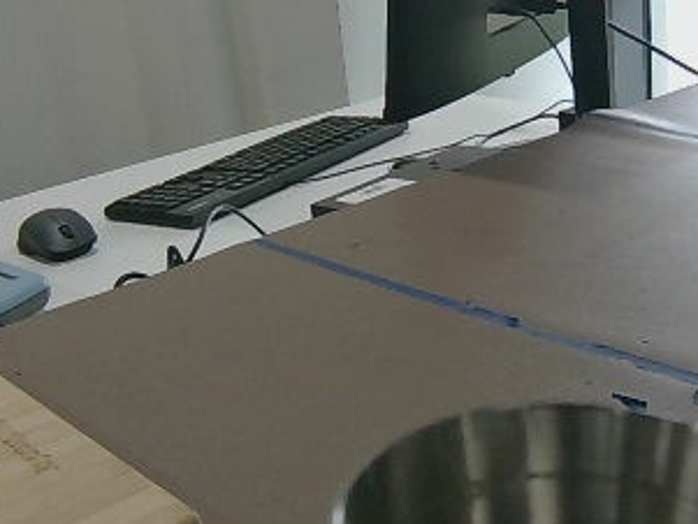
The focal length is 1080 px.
Compute the depth of the surface at x=592, y=96 in camera coordinates. (Unit: cm) No need to be exact.
114cm.
What's the z-distance of the surface at x=379, y=397 from the camera? (Unit: cm) No need to be exact.
55cm.
What's the depth to the surface at x=54, y=490? (Unit: cm) No need to be exact.
47cm.
Looking at this photo, is the surface at x=457, y=339 or the surface at x=59, y=314 farther from where the picture was taken?
The surface at x=59, y=314.
Can you tell how far the surface at x=24, y=260 is from the camera? (Unit: cm) No need to be exact.
117cm.
What's the camera's distance to the surface at x=110, y=346? (Unit: cm) No need to be exact.
66cm.
Estimate the true distance between the surface at x=24, y=260 and the surface at x=457, y=339. (Unit: cm) No need to be exact.
69cm.
